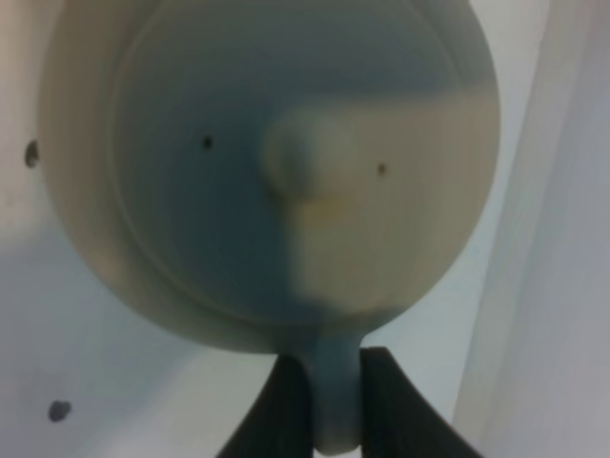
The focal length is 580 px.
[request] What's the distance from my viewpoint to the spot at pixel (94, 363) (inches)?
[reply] 7.6in
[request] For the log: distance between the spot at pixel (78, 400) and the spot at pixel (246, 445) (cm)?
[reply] 13.3cm
